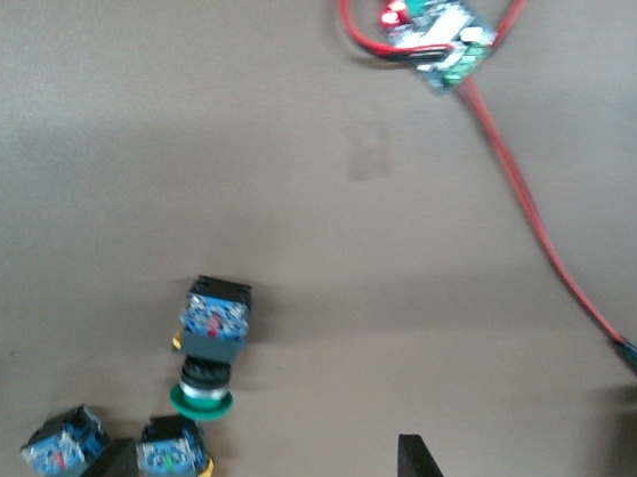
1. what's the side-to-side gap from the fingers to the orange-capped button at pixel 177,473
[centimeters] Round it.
7 cm to the left.
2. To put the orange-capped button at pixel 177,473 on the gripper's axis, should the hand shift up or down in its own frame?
Down.
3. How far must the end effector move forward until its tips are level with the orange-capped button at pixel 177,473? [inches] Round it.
Roughly 4 in.
